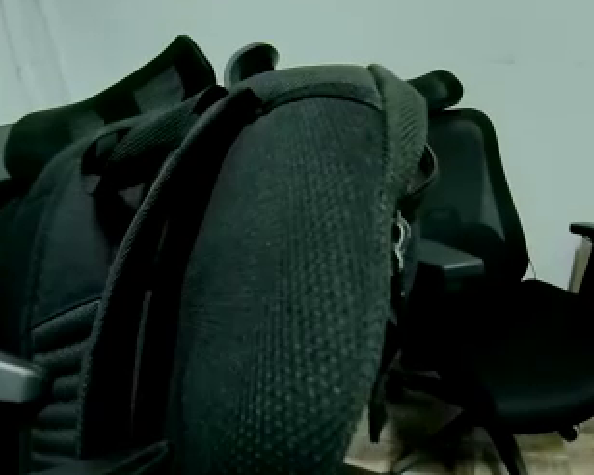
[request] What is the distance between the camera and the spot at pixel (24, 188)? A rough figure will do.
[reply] 36 cm
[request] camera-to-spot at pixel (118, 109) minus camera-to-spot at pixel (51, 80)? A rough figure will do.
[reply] -68 cm
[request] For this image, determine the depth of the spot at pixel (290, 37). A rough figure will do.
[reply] 113 cm
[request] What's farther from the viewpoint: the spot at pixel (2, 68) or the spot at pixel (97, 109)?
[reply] The spot at pixel (2, 68)
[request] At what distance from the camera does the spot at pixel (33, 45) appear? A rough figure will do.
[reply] 99 cm
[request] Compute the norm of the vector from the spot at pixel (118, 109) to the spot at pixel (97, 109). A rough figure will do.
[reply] 5 cm
